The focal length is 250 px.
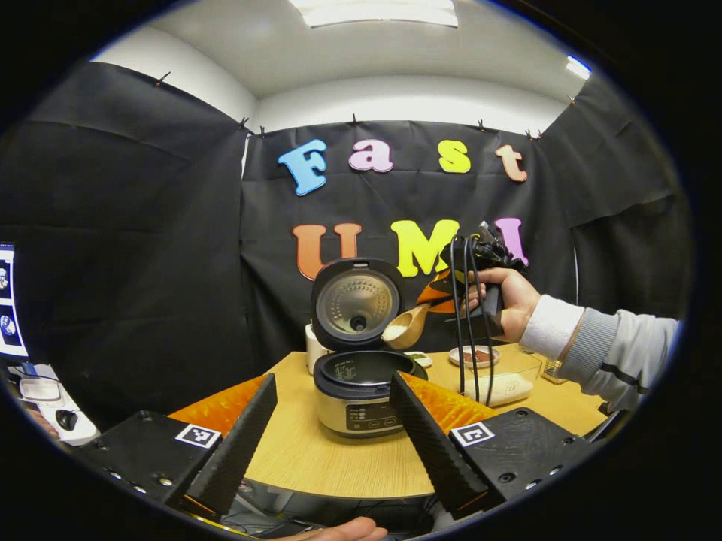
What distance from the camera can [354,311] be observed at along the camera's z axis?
55.0 centimetres

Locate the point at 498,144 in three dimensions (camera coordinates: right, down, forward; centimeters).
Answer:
(85.5, -86.2, 108.7)

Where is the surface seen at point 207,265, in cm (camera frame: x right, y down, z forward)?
(-63.7, -2.6, 85.5)

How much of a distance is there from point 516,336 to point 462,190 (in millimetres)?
1113

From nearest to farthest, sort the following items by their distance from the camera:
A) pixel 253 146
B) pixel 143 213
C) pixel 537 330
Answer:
pixel 537 330
pixel 143 213
pixel 253 146

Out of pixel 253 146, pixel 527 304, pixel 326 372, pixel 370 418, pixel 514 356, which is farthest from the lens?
pixel 253 146

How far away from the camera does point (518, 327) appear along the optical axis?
0.215 metres

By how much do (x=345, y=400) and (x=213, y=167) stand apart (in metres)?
1.144

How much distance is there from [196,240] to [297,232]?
47.3 centimetres

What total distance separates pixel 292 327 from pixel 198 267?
1.727 ft

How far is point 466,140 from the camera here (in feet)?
3.628

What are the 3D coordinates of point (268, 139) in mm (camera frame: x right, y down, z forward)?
(-513, -870, 1119)

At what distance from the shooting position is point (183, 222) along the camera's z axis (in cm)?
73.5

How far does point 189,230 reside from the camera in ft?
2.514

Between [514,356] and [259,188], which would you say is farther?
[259,188]

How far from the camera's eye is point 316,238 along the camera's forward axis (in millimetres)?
1103

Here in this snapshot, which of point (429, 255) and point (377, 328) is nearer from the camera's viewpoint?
point (377, 328)

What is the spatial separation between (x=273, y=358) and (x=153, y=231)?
84.4 cm

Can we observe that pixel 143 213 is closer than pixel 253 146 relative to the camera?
Yes

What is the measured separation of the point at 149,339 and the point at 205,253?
0.469 metres

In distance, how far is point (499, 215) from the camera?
109.0cm

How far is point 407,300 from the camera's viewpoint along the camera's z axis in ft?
3.587

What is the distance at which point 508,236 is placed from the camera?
1.063 m
